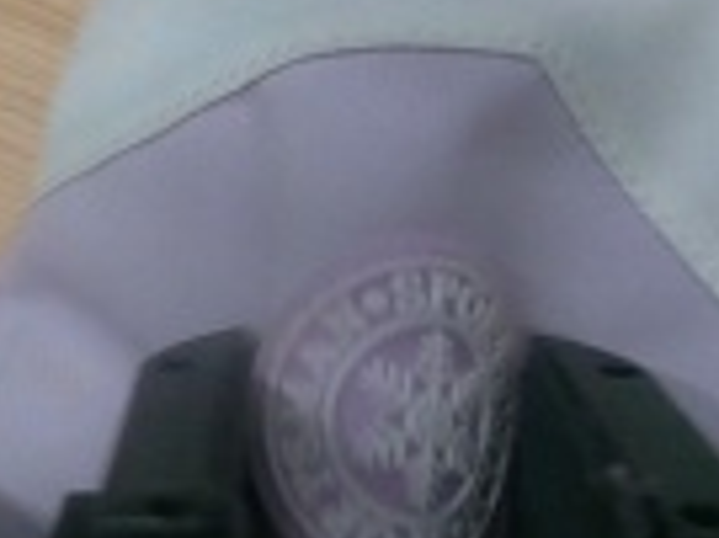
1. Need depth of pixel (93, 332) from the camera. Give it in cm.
I'd say 12.0 cm.
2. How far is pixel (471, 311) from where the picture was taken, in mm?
That's 101 mm.
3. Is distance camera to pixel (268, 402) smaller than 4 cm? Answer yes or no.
No.
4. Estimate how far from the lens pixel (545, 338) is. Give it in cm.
Pixel (545, 338) sits about 11.0 cm away.
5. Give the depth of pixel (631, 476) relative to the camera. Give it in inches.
3.2 in.
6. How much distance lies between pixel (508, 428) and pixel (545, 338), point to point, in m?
~0.012 m
